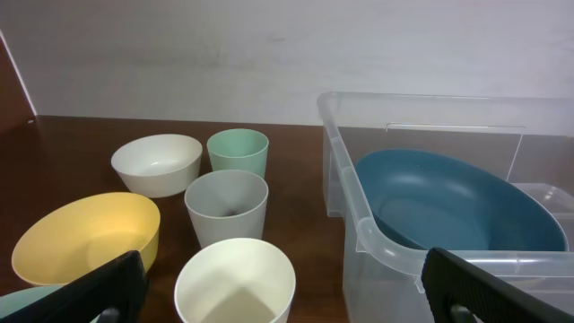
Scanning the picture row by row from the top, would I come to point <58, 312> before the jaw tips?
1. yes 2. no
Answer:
2
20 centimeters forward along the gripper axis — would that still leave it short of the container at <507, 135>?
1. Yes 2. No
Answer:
1
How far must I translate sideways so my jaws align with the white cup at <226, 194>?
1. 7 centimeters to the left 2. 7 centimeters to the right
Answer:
1
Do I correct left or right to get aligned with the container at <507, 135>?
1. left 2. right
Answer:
2
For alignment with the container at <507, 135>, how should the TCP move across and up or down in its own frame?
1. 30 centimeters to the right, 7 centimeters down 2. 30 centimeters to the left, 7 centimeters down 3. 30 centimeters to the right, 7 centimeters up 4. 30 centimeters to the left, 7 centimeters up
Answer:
1
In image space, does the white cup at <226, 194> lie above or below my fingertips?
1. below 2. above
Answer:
2
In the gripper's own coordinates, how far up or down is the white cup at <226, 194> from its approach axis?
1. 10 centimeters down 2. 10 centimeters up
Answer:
1
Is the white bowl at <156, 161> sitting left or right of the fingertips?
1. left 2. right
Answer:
1
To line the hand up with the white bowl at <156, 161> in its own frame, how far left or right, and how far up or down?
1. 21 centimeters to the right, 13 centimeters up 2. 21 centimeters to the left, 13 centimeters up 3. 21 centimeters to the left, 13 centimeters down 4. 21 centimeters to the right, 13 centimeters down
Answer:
3
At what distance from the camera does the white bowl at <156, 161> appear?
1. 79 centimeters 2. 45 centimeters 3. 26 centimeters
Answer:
2
